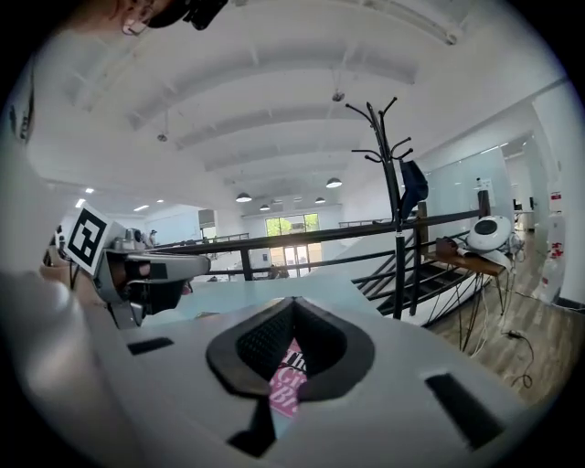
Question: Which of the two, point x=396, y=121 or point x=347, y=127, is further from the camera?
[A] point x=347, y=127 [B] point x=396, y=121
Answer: [A] point x=347, y=127

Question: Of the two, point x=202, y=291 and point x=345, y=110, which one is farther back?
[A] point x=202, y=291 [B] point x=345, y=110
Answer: [B] point x=345, y=110

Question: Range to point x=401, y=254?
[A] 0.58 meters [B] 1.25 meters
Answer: [A] 0.58 meters

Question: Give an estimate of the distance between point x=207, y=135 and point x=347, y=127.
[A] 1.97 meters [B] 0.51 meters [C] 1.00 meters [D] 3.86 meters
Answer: [D] 3.86 meters

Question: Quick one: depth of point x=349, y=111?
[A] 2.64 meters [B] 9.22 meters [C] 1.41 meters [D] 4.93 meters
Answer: [A] 2.64 meters

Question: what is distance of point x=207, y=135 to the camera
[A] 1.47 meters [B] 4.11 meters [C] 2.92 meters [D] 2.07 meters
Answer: [C] 2.92 meters

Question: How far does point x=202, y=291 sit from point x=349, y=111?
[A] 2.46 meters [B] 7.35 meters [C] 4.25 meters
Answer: [C] 4.25 meters

